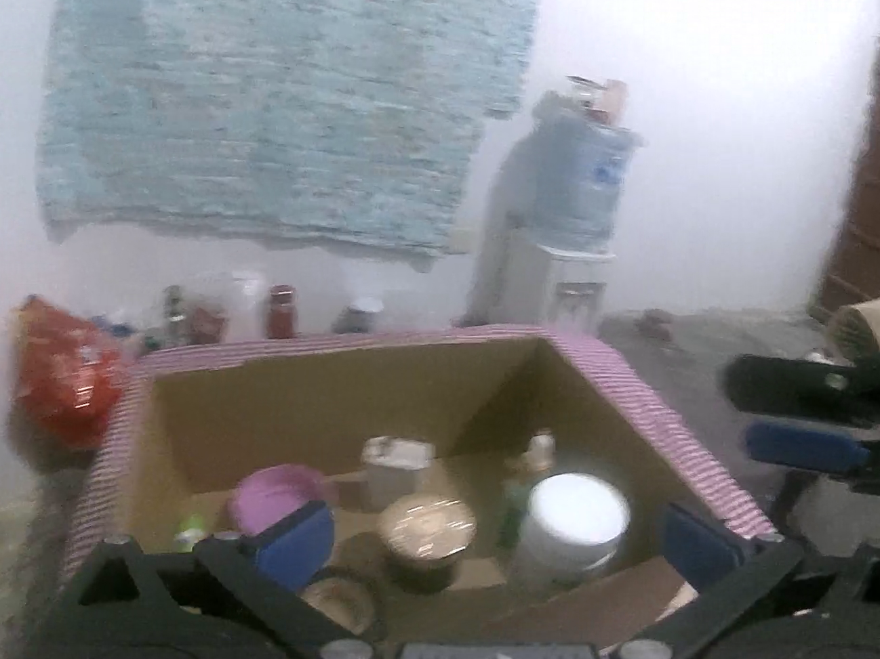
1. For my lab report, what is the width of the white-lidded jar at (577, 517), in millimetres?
46
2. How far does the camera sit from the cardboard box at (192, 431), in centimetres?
30.5
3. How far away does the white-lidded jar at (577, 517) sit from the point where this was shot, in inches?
9.0
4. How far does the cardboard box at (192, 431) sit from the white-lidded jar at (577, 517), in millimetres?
261
